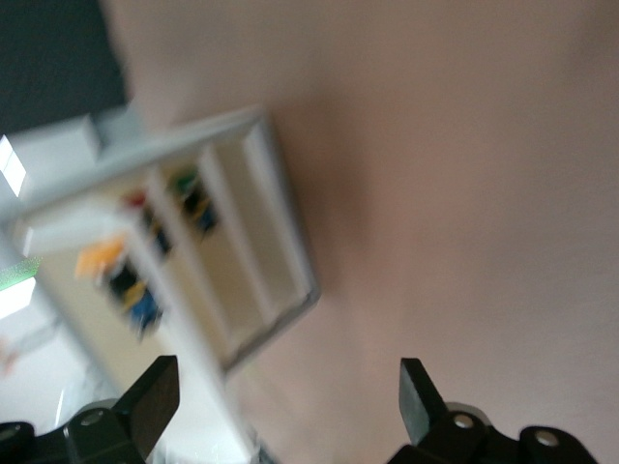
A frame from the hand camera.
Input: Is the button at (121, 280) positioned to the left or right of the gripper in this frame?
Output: left
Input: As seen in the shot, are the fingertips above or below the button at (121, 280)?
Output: below
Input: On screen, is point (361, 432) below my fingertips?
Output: yes
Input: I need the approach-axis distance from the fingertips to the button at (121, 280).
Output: ~210 mm
